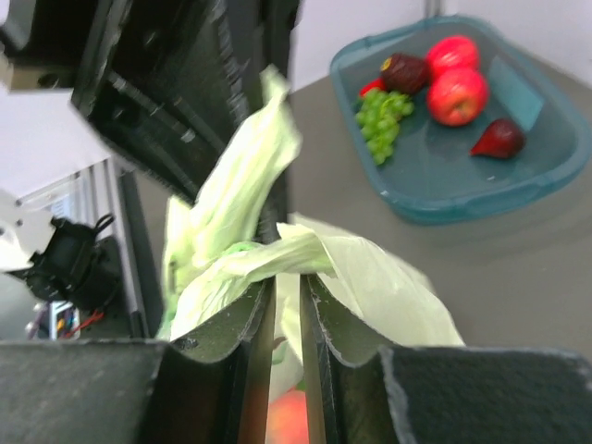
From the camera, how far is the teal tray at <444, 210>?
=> 38.6 cm.
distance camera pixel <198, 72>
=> 10.8 cm.
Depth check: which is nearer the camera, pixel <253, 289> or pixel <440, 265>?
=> Pixel <253, 289>.
